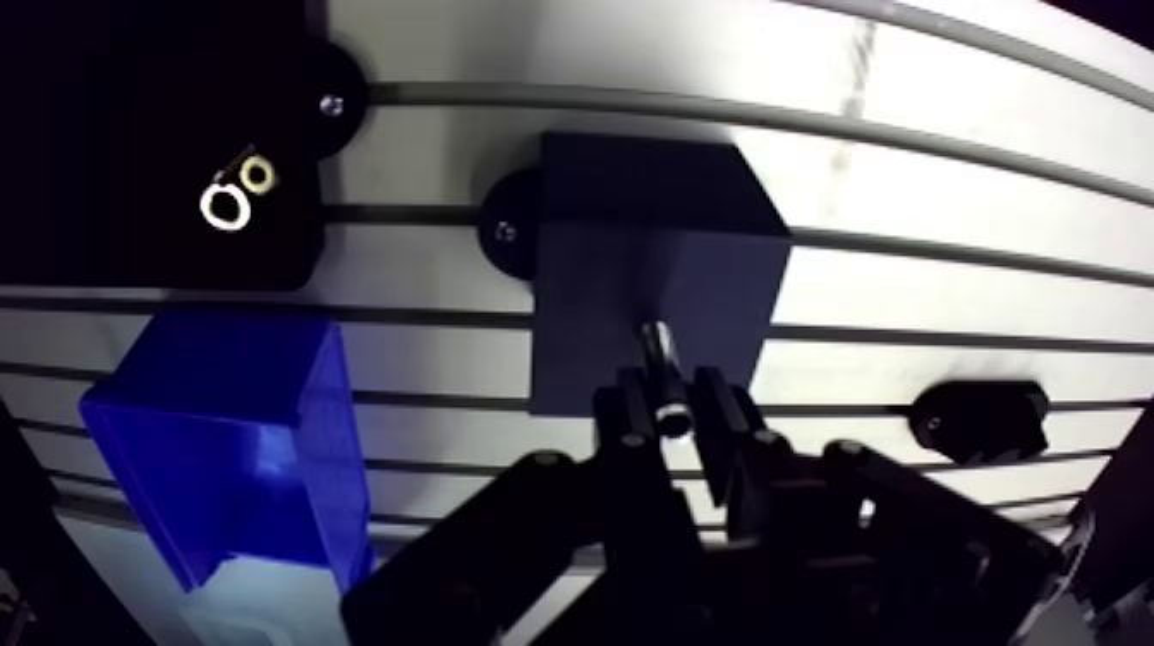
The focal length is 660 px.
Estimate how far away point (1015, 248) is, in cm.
25.9
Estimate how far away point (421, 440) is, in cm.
33.2
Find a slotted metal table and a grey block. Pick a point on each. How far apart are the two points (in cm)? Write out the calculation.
Slotted metal table: pixel (962, 188), depth ~ 24.2 cm
Grey block: pixel (653, 241), depth ~ 18.1 cm
Gap across the image ~ 15.5 cm
Depth gap = 24.2 - 18.1 = 6.1 cm
Total distance = sqrt(gap across the image**2 + depth gap**2) = sqrt(15.5**2 + 6.1**2) = 16.7 cm
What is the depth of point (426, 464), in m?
0.35
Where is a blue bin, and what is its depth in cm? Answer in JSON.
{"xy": [258, 466], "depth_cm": 35.5}
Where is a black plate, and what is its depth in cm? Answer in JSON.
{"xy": [119, 105], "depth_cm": 21.1}
